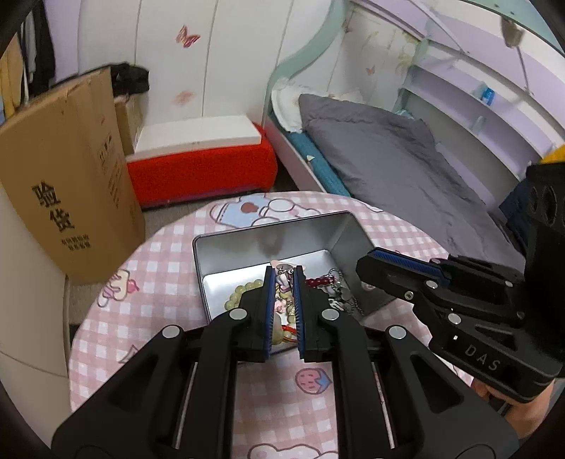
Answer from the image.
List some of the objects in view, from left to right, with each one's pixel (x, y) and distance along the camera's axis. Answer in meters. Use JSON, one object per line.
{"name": "cardboard box", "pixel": [129, 117], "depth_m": 0.690}
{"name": "white flat box", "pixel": [161, 139], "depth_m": 0.896}
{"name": "red storage stool", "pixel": [191, 175], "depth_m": 0.979}
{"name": "gray metal tray", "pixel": [225, 261], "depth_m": 0.186}
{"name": "white pillow", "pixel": [285, 94], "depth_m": 1.104}
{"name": "red bead bracelet", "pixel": [327, 279], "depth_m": 0.216}
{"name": "gray blanket", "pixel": [391, 162], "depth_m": 0.885}

